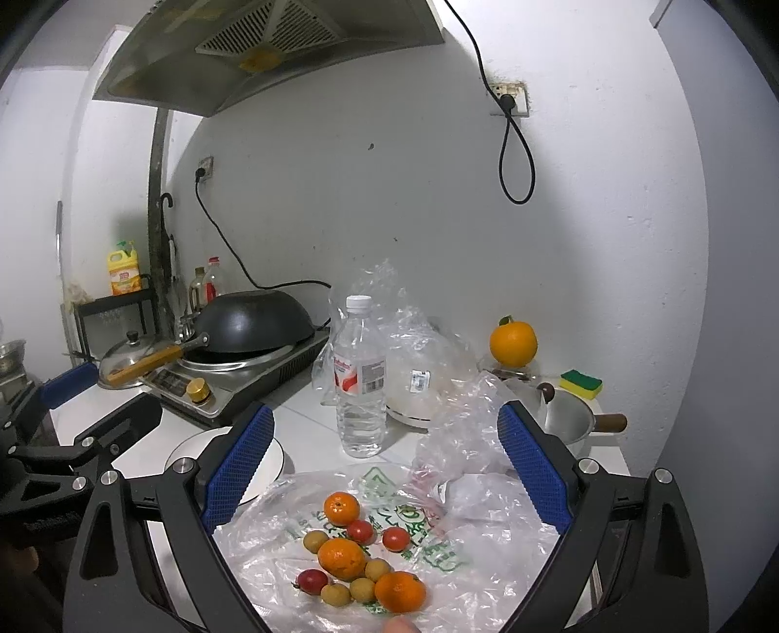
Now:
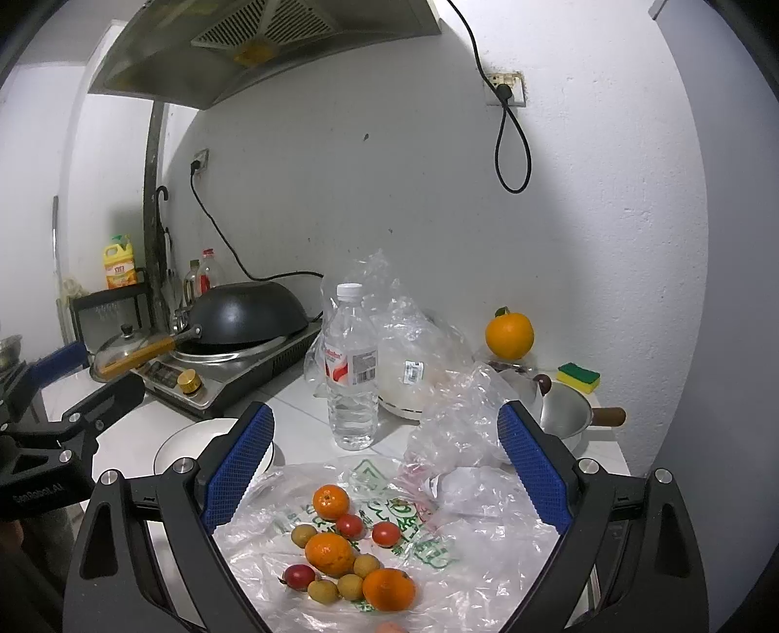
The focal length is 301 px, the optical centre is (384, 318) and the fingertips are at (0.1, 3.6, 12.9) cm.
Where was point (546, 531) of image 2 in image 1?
[550, 534]
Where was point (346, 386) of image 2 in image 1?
[355, 395]
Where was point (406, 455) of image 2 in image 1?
[414, 462]
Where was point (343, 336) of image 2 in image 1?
[352, 346]
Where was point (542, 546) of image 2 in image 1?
[546, 548]
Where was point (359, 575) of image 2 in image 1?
[371, 578]
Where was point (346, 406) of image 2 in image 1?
[355, 415]
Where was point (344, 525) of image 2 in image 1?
[355, 531]
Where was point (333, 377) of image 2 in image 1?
[343, 386]
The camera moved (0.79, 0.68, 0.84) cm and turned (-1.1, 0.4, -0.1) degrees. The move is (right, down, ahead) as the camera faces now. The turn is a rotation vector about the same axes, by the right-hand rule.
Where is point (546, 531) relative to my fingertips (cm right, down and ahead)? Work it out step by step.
Match in image 1: (550, 534)
Lens distortion: too large to triangulate
Estimated depth ≈ 17.6 cm
Right of the camera ≈ 13.5 cm
Down from the camera ≈ 17.9 cm
From the fingertips = (right, down, depth) - fingertips = (13.5, 17.9, 17.6) - (0.1, 3.6, 12.9) = (13.4, 14.3, 4.7) cm
Between the fingers? no
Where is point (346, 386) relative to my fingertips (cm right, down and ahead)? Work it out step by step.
Match in image 1: (355, 395)
Lens distortion: small
Corrected for the turn = (355, 395) rotated by (1.1, -0.4, 0.1) degrees = (353, 389)
Shift in x = 353 - 346 = 7 px, too small to triangulate
Estimated depth ≈ 36.2 cm
Right of the camera ≈ -4.7 cm
Down from the camera ≈ 8.4 cm
From the fingertips = (right, down, depth) - fingertips = (-4.7, 8.4, 36.2) - (0.1, 3.6, 12.9) = (-4.8, 4.8, 23.3) cm
Between the fingers? no
